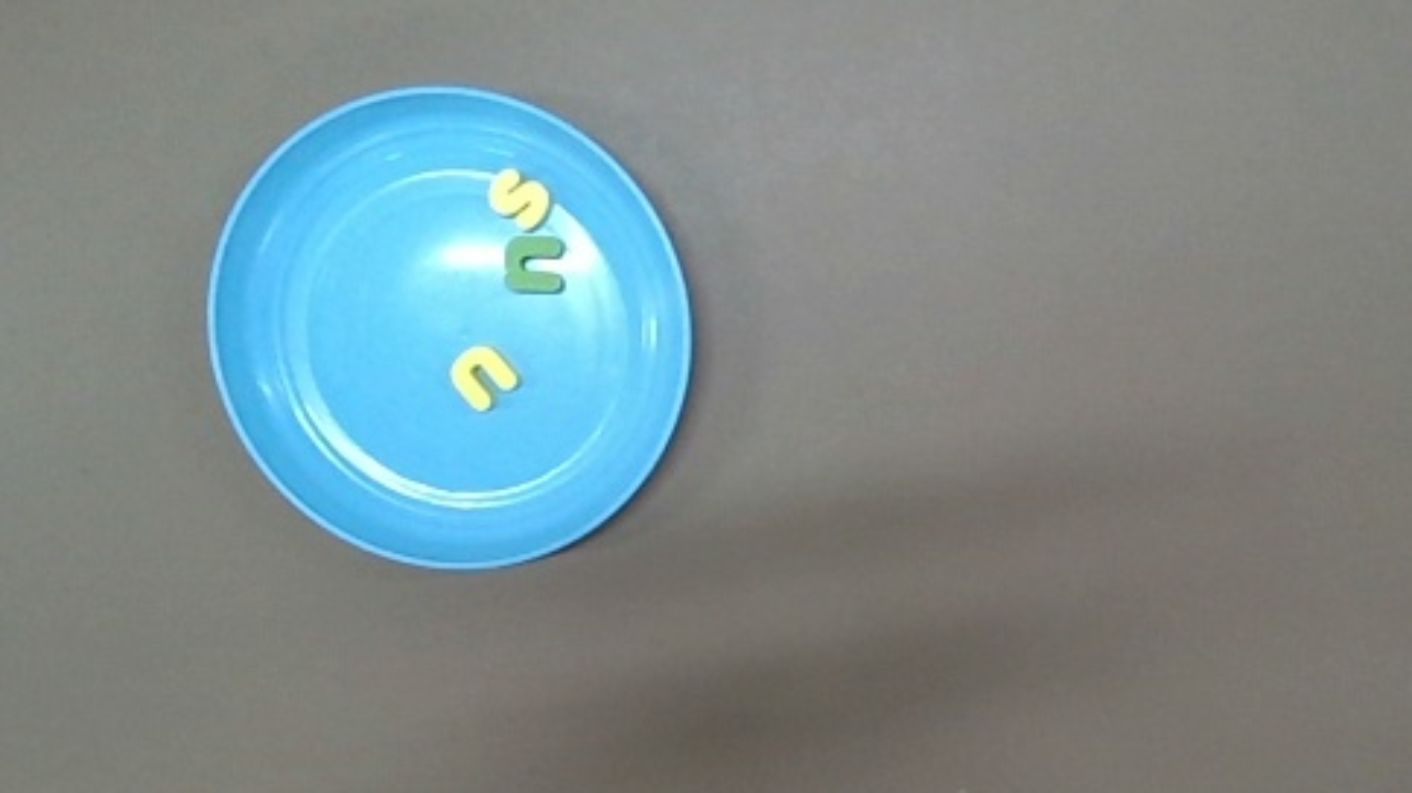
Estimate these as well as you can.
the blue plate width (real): 200 millimetres
